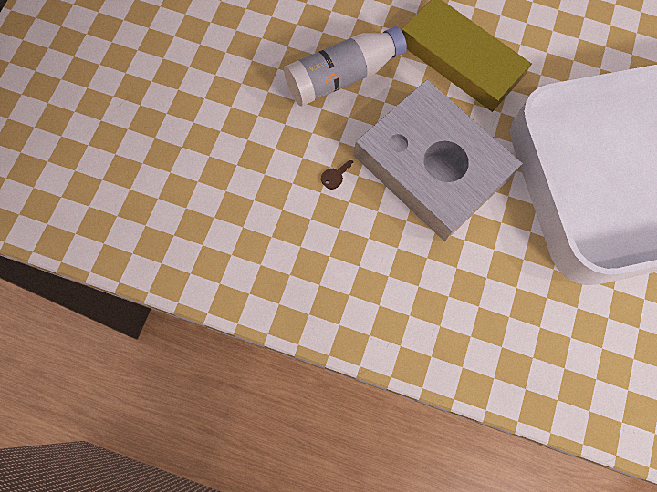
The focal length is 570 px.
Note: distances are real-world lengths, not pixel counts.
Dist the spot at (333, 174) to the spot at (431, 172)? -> ~0.10 m
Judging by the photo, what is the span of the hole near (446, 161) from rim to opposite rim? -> ~0.05 m
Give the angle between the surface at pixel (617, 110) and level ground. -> ~0°
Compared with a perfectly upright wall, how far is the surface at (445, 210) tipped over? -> ~90°
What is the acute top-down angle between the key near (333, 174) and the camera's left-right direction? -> ~42°
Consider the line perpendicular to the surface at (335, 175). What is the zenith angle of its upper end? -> ~1°
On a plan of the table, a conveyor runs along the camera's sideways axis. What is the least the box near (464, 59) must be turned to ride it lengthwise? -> ~41°
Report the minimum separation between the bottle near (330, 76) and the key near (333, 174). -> ~0.07 m
